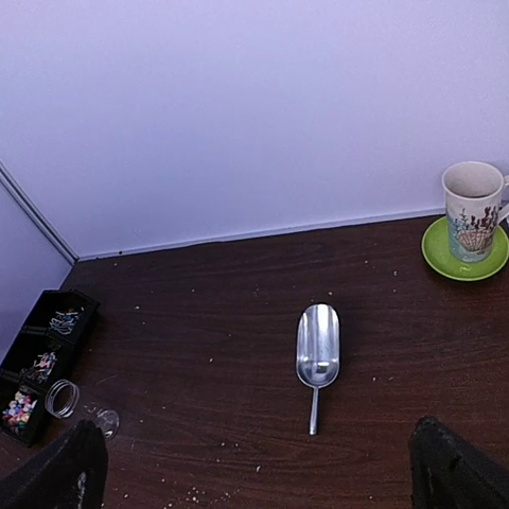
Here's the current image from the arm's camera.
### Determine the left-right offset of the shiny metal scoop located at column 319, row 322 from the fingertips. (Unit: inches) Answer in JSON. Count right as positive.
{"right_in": 3.6}

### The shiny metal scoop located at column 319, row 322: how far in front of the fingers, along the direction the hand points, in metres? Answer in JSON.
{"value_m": 0.336}

